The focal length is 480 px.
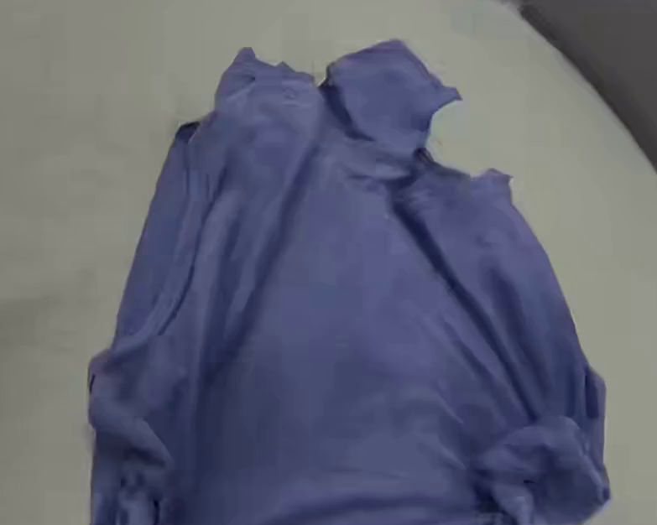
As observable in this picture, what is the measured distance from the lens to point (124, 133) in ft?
1.083

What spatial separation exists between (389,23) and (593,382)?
597 mm

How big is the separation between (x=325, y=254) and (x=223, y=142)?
4.44 inches

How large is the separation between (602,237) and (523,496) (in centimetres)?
44.0

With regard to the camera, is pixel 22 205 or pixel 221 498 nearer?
pixel 221 498

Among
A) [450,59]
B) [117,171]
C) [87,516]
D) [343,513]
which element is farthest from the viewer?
[450,59]

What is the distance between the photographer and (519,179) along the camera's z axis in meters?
0.553

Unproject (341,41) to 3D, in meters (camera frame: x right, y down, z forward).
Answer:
(0.023, -0.285, 0.583)

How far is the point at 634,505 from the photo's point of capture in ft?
1.113

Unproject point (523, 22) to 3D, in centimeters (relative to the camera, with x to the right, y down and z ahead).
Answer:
(61.6, -76.7, 133.7)

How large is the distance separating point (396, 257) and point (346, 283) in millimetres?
60

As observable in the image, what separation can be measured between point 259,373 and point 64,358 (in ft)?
0.345

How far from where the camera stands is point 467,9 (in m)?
1.058

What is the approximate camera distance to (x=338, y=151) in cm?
40.3

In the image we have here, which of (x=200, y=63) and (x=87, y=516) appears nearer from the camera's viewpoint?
(x=87, y=516)

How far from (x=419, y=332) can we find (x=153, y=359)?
0.183m

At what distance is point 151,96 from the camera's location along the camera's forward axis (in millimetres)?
369

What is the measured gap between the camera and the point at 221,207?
30.5cm

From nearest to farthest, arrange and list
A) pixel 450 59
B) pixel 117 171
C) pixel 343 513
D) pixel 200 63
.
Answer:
1. pixel 343 513
2. pixel 117 171
3. pixel 200 63
4. pixel 450 59

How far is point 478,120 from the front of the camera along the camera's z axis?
0.609 metres

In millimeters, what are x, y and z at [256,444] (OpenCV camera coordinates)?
(-35, 91, 225)

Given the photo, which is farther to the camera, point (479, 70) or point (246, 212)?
point (479, 70)

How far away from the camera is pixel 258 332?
267 mm
